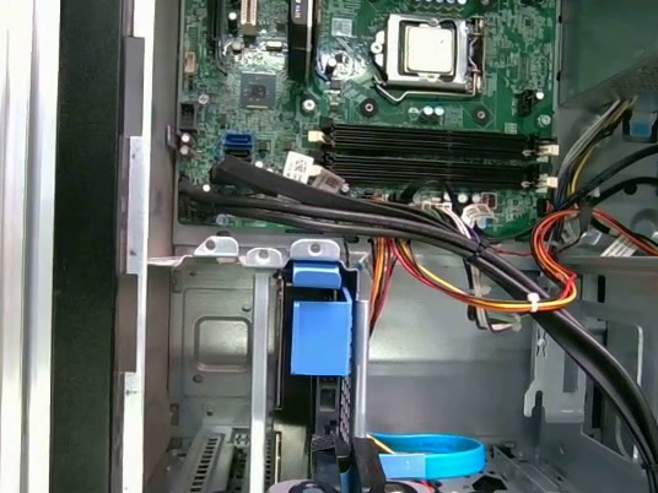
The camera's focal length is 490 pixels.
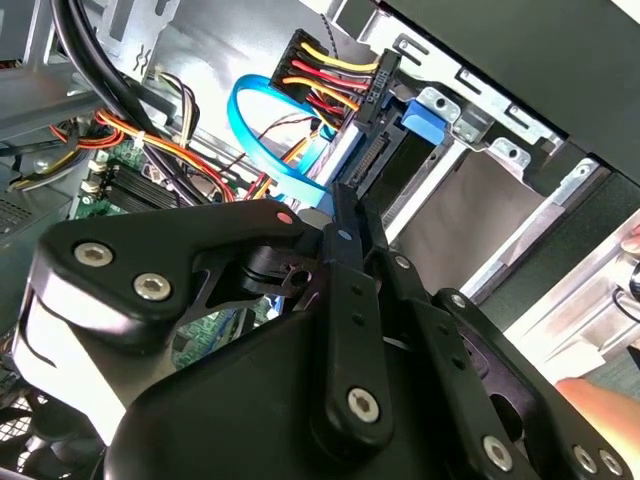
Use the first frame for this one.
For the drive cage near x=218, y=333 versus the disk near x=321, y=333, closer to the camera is the disk.
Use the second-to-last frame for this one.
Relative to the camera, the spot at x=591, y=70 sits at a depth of 12.1 in.
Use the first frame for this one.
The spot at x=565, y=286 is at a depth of 9.9 in.
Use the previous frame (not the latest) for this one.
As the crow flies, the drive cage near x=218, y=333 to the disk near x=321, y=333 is 6.5 in.
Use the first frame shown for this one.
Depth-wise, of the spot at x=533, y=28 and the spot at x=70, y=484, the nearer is the spot at x=70, y=484.
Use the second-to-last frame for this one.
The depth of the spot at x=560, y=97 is 13.3 in.
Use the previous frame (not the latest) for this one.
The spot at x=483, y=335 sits 13.4 in from the camera.
